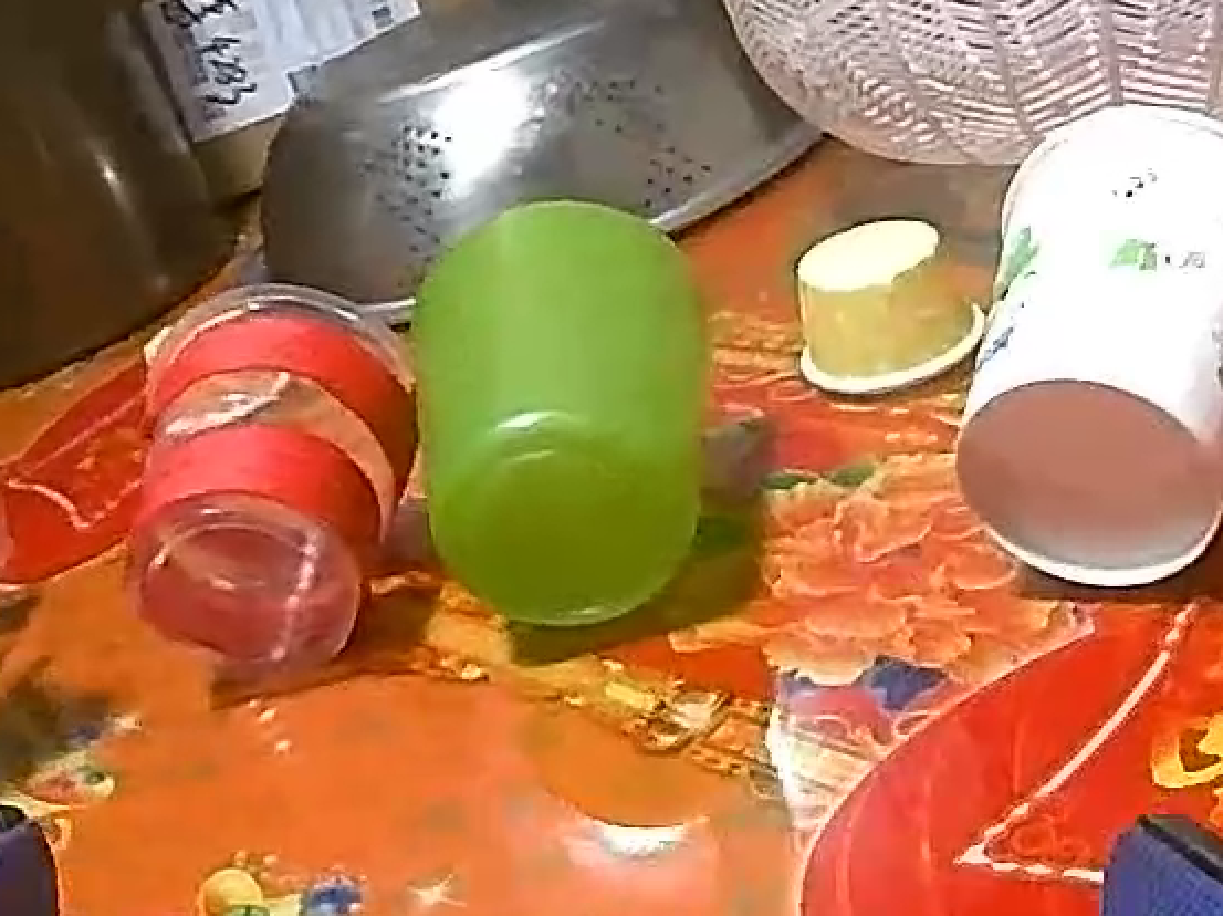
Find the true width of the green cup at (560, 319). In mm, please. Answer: 61
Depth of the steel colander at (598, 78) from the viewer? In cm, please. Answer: 57.9
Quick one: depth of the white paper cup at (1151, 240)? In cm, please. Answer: 30.2
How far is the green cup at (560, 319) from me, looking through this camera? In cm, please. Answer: 35.9
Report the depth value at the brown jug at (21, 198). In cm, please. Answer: 65.8
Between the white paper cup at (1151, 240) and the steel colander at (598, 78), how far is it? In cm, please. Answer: 30.9
